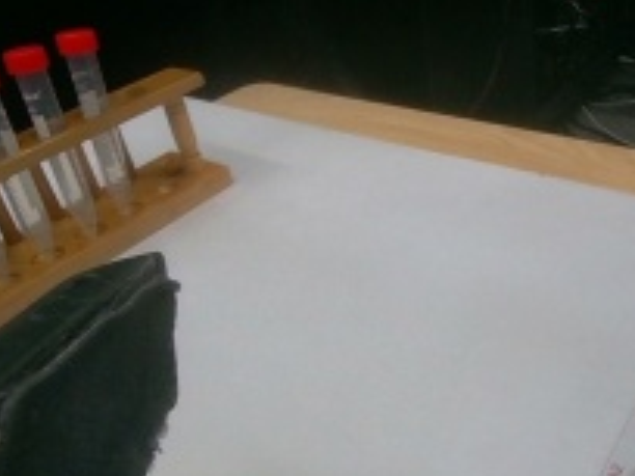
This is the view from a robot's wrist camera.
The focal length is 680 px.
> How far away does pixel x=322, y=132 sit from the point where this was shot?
0.567 m
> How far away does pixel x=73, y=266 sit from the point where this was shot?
0.440 m
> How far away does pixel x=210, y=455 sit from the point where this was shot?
0.300 m
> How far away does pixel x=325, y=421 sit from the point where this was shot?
0.302 m
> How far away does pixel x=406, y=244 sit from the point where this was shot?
0.406 m
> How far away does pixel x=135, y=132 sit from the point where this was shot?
0.636 m
